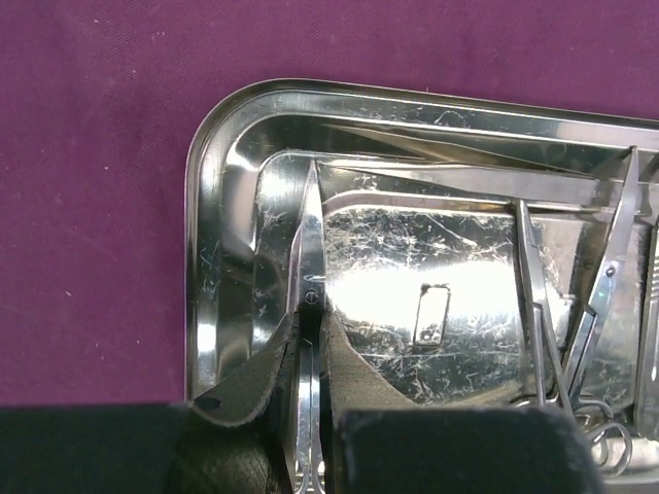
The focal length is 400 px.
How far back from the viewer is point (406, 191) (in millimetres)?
154

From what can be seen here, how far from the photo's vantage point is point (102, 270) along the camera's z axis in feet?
0.479

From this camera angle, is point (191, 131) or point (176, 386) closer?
point (191, 131)

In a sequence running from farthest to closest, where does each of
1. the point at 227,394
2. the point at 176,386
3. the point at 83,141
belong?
the point at 176,386 > the point at 83,141 > the point at 227,394

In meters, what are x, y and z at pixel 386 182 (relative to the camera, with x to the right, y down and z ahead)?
(0.019, -0.026, 0.153)

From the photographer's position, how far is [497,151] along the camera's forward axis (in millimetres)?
153

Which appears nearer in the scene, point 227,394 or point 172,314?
point 227,394

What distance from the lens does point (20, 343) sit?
150 millimetres

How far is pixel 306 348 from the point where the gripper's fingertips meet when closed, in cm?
1.2

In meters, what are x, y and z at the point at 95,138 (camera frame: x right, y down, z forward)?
(-0.082, -0.038, 0.135)

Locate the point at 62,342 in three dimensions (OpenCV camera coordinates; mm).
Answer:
(-104, 35, 151)

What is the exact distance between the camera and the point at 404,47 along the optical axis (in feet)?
0.456

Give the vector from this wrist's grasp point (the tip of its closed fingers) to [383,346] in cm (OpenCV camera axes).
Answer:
(2.7, 1.4, 1.4)

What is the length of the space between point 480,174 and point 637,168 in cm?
6.3

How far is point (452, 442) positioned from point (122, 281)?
0.480 ft

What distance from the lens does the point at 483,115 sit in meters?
0.147

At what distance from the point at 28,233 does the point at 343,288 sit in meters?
0.115

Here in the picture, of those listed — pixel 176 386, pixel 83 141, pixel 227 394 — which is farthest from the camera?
pixel 176 386

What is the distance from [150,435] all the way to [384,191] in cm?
12.6

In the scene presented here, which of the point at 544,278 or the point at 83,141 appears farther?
the point at 544,278

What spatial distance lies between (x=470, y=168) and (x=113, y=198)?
13.1 cm

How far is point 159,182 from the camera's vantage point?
5.54 inches

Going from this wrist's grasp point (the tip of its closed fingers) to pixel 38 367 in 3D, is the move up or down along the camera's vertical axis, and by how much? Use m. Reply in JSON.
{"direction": "down", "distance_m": 0.021}

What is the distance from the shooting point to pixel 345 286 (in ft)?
0.516

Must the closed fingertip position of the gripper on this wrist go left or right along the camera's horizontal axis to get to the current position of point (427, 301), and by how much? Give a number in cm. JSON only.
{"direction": "right", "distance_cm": 4.5}

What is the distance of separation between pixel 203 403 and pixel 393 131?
0.114 m

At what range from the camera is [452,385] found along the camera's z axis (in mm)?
169
